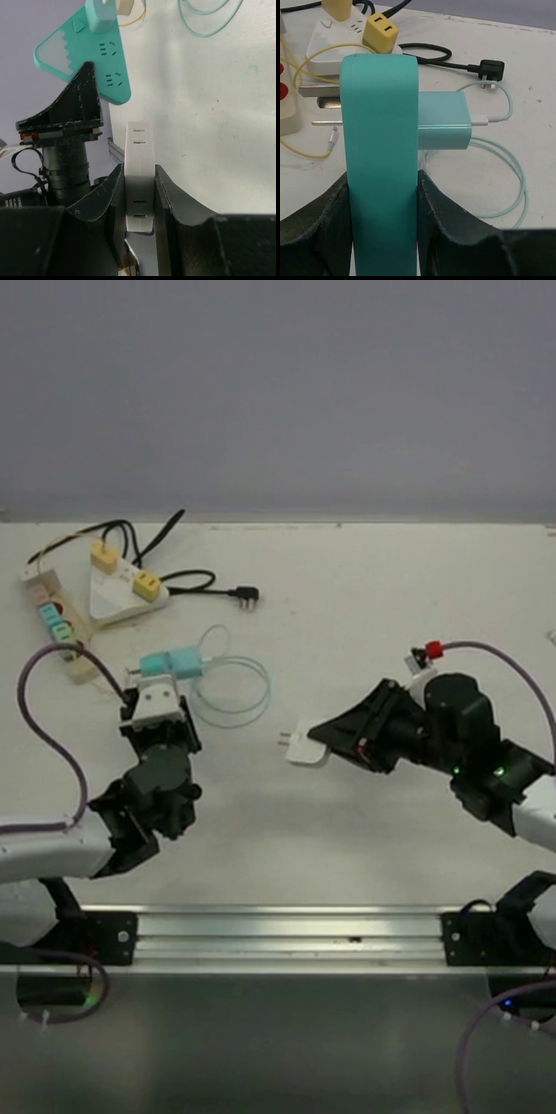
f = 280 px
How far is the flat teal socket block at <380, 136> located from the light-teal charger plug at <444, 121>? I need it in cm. 8 centimeters
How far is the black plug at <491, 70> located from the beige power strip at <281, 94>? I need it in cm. 28 centimeters
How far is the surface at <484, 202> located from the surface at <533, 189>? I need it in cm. 6 centimeters
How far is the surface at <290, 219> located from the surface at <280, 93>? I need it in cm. 28 centimeters
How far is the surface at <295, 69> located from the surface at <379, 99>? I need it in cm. 35 centimeters
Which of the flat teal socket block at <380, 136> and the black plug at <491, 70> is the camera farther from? the black plug
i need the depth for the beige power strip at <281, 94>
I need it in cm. 32 centimeters
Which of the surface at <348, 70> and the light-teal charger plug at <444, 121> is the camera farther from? the light-teal charger plug at <444, 121>
